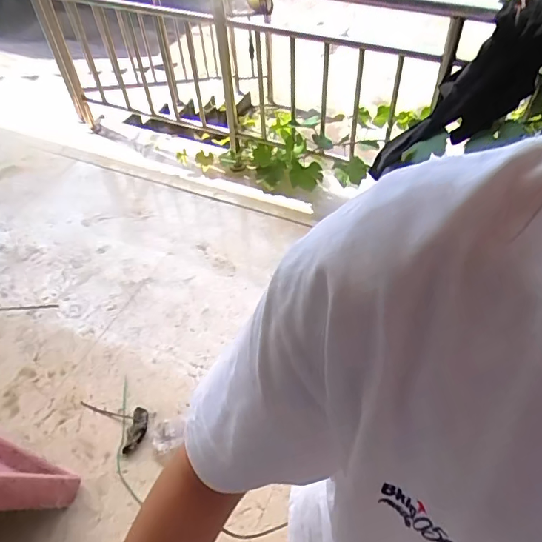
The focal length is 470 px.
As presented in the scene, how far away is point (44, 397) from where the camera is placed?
5.215 feet

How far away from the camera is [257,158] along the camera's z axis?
206.5 centimetres

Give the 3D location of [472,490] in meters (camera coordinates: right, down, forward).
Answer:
(0.093, 0.101, 0.215)

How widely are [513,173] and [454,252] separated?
0.127 ft

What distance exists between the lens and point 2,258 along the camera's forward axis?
1.969m

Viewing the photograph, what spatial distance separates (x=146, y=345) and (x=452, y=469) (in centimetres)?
158.4

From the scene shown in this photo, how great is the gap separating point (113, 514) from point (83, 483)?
0.130m

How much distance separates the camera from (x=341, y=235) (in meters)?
0.226

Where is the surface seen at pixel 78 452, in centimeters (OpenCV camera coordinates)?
(-58.3, 55.0, 146.2)

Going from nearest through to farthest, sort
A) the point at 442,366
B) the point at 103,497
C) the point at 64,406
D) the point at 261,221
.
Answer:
the point at 442,366, the point at 103,497, the point at 64,406, the point at 261,221

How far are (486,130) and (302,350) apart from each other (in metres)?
1.567

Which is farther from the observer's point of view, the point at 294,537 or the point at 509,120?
the point at 509,120

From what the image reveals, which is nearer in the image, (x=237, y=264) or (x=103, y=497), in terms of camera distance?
(x=103, y=497)

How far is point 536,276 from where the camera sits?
0.181m

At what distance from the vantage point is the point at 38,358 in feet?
5.545

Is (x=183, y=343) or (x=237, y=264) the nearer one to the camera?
(x=183, y=343)

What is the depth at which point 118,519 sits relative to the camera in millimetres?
1362

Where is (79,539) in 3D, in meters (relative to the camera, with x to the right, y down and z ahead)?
(-0.527, 0.741, 1.329)

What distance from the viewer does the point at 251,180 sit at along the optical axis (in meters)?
2.267

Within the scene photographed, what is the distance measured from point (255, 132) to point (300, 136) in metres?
0.458

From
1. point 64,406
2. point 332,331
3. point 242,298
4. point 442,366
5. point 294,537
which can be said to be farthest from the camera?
point 242,298

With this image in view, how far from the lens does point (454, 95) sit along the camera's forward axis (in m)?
1.455

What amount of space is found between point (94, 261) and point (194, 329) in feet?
1.783
